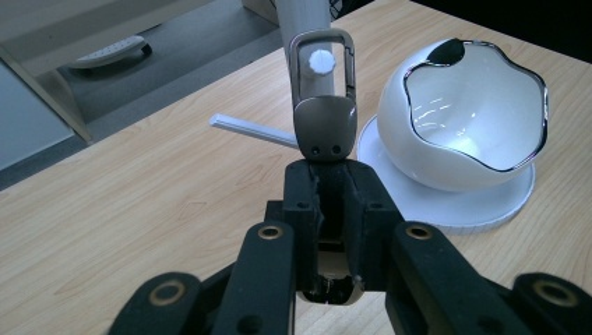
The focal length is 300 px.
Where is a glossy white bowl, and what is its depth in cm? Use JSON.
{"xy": [462, 113], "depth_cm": 30.3}
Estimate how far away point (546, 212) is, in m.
0.271
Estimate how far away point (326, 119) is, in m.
0.102
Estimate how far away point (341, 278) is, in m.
0.100
